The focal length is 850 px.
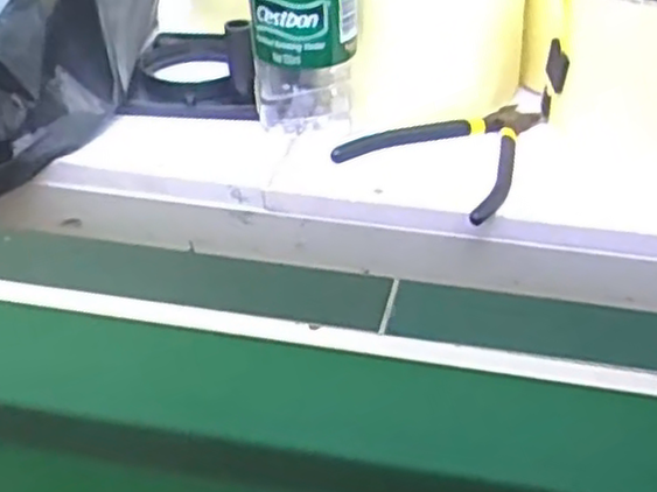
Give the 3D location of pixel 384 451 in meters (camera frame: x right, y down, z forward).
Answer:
(0.098, 0.357, 1.471)

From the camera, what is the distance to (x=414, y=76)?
21.50 inches

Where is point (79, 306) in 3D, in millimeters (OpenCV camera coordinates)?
(-366, 88, 1281)

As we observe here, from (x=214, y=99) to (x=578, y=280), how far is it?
0.922 ft

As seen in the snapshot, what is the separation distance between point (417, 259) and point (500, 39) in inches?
6.84

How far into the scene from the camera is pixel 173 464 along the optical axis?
1.094 m

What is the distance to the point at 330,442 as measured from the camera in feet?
4.965

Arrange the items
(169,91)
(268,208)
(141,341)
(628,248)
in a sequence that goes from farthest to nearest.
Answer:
(141,341) > (169,91) > (268,208) > (628,248)

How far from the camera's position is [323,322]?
47.01 inches

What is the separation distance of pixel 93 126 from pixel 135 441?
2.103 feet

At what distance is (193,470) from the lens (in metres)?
1.090

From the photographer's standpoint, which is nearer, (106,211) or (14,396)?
(106,211)

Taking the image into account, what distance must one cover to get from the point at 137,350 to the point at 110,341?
52mm

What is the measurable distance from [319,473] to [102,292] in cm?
44.8

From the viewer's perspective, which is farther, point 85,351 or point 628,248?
point 85,351

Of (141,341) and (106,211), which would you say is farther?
(141,341)

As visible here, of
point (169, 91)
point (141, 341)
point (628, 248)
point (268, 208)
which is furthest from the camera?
point (141, 341)

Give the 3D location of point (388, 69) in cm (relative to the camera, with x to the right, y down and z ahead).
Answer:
(3.9, -11.5, 54.7)

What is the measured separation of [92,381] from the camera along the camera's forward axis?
5.303 ft

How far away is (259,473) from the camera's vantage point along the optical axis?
3.520 feet

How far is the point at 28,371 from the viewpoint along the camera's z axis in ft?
5.294

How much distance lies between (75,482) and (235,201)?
2.347 ft

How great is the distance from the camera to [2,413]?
3.663ft
